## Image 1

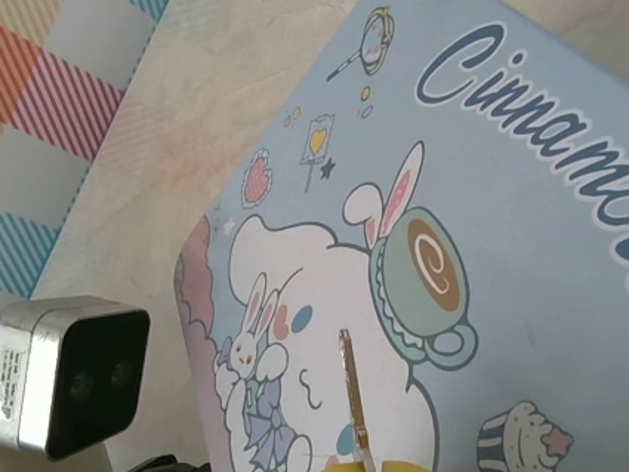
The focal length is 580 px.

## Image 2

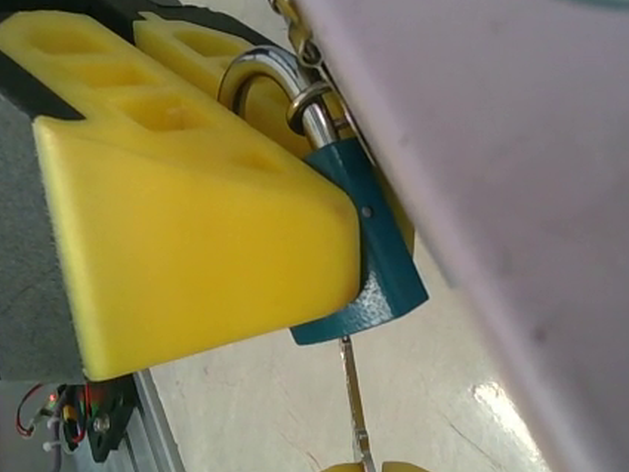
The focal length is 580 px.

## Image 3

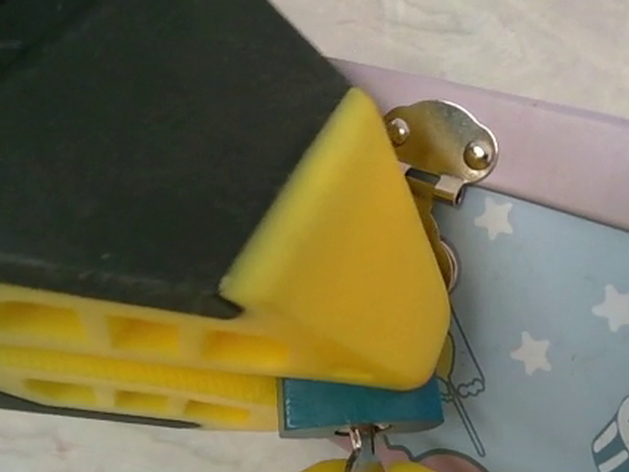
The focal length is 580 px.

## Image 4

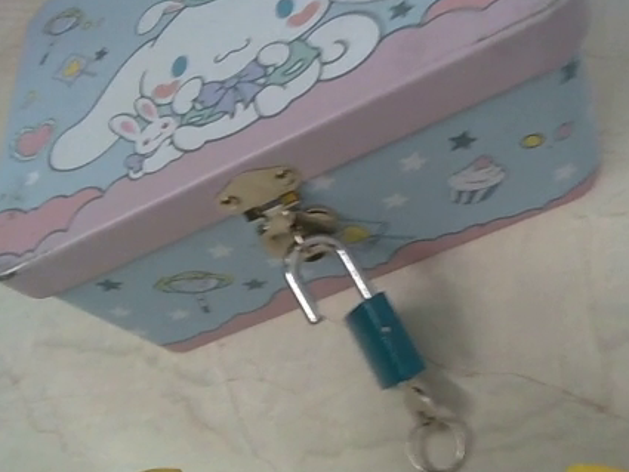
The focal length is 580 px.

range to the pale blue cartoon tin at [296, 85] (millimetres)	142
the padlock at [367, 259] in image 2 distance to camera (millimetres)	75
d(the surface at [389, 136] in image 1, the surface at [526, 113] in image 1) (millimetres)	36
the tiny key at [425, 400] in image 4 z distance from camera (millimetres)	166
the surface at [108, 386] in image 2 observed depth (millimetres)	418
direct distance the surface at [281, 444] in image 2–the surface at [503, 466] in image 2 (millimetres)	118
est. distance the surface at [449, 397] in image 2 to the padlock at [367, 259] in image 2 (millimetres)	126
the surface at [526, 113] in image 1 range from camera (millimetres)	112
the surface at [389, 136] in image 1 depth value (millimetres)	140
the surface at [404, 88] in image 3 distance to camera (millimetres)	102
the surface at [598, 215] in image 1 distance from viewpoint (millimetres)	94
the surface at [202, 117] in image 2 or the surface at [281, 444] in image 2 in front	surface at [202, 117] in image 2
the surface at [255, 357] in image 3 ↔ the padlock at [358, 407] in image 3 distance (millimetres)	19
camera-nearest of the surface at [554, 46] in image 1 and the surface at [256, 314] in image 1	surface at [554, 46] in image 1
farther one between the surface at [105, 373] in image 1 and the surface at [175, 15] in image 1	surface at [175, 15] in image 1
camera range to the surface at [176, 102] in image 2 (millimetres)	83
